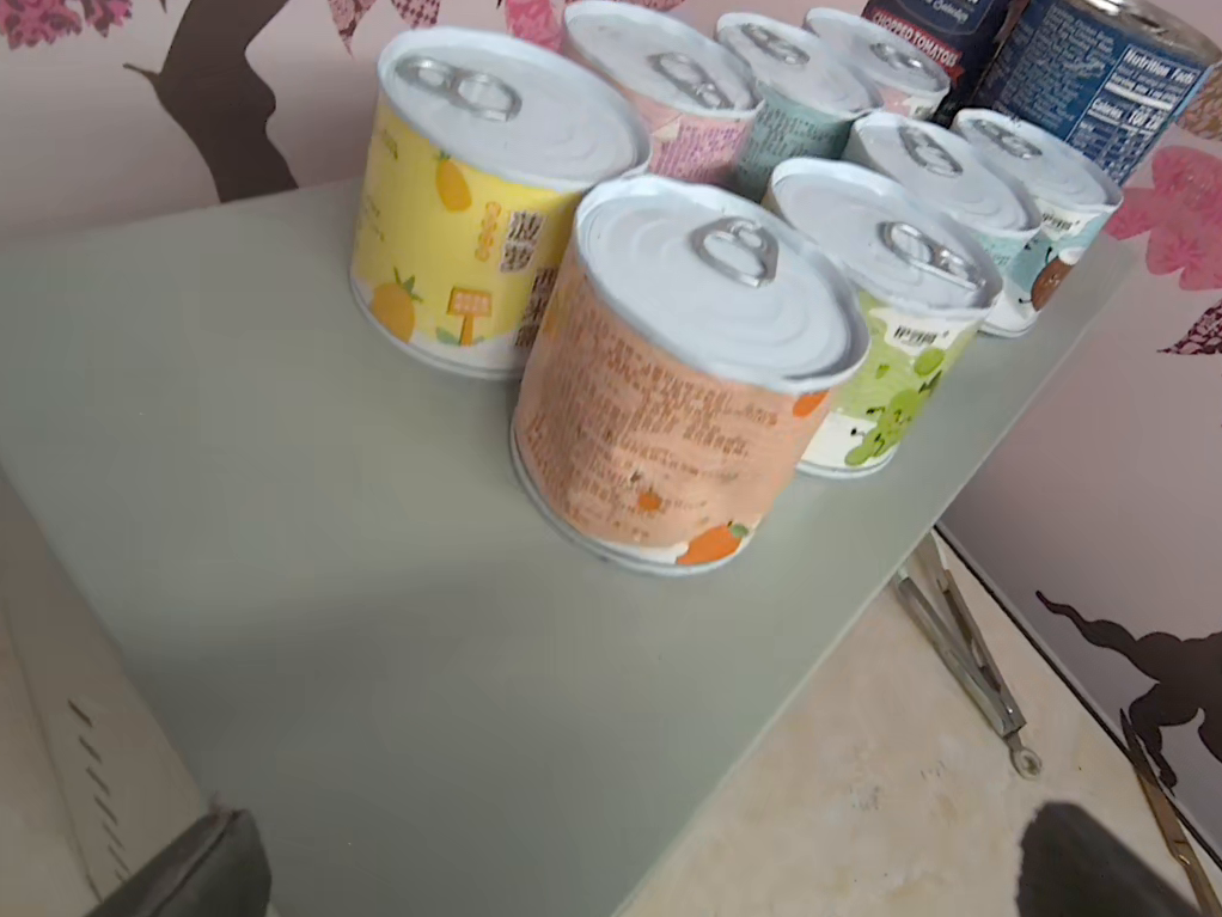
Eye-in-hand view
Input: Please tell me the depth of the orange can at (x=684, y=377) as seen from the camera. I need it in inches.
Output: 6.5in
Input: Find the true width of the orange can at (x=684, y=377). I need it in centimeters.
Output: 6.6cm
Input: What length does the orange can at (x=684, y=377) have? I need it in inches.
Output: 3.7in
